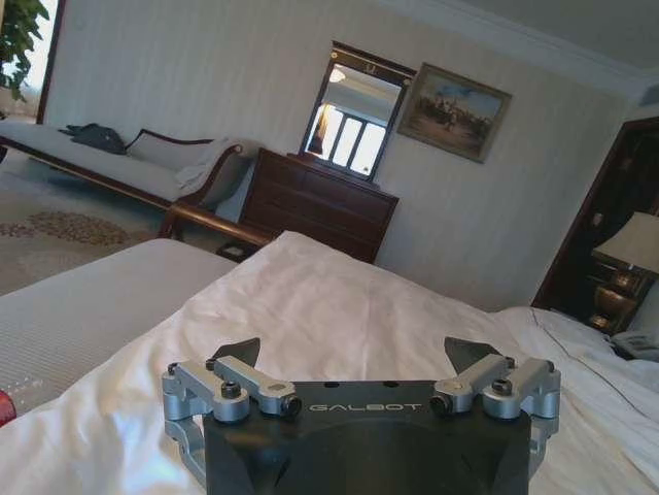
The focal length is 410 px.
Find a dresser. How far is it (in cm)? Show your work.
Pixel: (299, 195)
Endpoints: (250, 184), (388, 226)
Span in pixels = sqrt((388 - 250)^2 + (226 - 184)^2) = 144 px
Actual span ≈ 113.4 cm
Depth = focal length * actual span / span in pixels = 410 * 113.4 / 144 = 322.9 cm
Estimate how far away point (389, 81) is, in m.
3.403
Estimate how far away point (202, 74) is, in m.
3.514
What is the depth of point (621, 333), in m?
2.193
